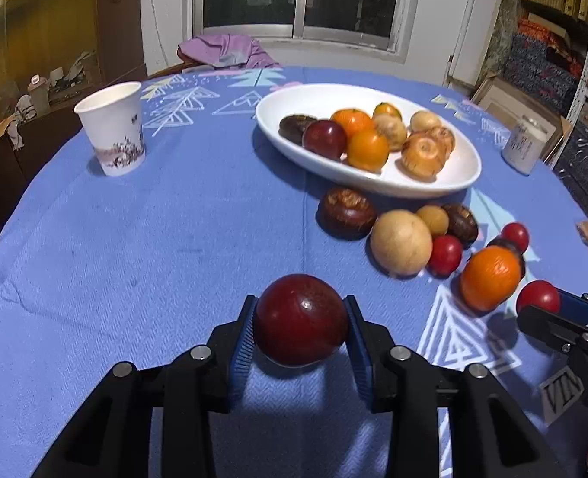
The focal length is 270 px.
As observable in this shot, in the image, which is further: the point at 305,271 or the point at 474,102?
the point at 474,102

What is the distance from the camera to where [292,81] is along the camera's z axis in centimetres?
42.5

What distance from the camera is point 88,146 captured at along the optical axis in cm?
26.1

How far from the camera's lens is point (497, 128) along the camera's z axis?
1.405 ft

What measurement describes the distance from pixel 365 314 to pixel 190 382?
113mm

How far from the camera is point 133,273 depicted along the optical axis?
15.5 centimetres

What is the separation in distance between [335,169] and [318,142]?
0.145 feet

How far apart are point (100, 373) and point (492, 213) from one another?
36.1 centimetres

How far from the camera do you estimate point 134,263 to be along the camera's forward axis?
160mm

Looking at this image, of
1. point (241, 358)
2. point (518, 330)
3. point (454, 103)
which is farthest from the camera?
point (454, 103)

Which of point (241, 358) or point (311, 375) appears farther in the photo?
point (311, 375)

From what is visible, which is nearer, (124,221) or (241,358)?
(241,358)

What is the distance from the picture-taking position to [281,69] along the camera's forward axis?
0.475 metres

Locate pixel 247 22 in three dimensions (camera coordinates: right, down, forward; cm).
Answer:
(-25.5, -115.1, 105.3)

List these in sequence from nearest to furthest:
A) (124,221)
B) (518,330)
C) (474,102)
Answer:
(518,330)
(124,221)
(474,102)

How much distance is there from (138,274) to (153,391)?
0.111 m

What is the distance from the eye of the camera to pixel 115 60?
745 mm

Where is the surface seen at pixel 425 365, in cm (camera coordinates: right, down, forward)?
(4.1, 3.9, 6.9)

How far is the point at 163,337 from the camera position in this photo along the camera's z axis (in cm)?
13.0

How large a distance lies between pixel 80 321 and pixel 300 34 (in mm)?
1502

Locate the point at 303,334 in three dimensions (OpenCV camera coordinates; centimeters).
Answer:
(0.3, 3.4, 9.2)

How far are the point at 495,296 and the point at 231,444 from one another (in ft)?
0.563

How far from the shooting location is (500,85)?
3.111 ft
